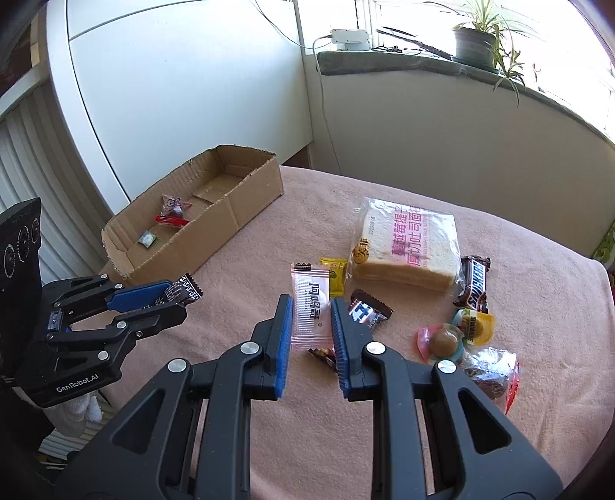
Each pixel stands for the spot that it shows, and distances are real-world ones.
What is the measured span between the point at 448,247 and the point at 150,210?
423mm

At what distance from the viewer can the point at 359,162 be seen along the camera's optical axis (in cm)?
72.9

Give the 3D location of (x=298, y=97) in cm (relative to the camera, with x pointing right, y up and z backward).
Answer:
(-3.3, 45.3, -64.2)

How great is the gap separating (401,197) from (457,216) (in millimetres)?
86

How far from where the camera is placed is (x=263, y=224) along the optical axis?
311mm

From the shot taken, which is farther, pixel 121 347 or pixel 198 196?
pixel 198 196

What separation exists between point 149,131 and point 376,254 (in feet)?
1.376

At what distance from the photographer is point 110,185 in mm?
282

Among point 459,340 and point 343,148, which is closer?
point 459,340

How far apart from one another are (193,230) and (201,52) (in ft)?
1.293

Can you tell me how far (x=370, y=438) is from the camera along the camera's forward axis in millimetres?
129

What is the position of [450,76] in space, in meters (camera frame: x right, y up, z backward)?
(0.360, 0.422, -0.408)

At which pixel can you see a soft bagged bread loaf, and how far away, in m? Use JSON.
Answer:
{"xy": [408, 250], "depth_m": 0.208}

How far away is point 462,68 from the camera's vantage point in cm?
37.0

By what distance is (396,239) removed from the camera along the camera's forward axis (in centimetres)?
21.6

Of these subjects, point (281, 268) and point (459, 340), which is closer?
point (459, 340)

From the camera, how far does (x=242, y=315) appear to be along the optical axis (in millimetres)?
218

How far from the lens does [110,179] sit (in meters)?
0.280
